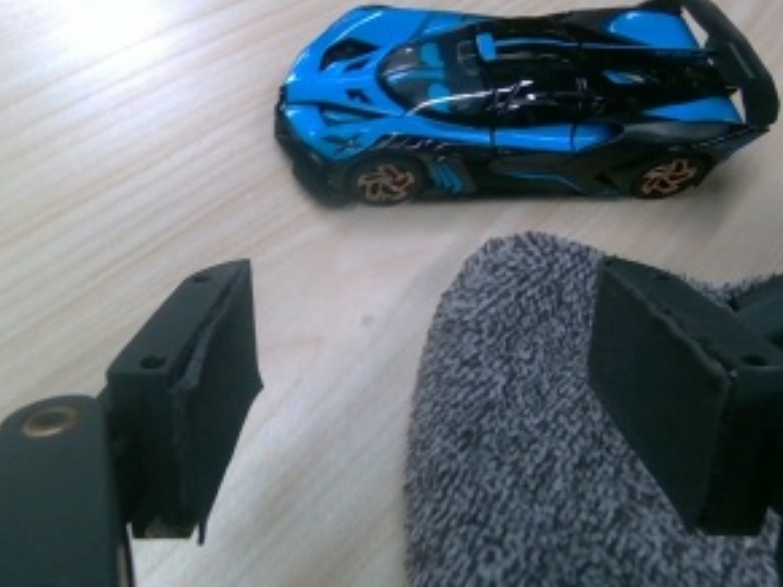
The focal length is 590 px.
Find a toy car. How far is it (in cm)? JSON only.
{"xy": [601, 100], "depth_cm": 17.3}
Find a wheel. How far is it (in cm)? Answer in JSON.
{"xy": [386, 179], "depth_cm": 17.2}
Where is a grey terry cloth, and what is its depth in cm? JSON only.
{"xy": [542, 510], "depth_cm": 10.1}
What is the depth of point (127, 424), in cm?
7.1
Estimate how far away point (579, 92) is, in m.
0.172
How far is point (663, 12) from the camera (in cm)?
19.9
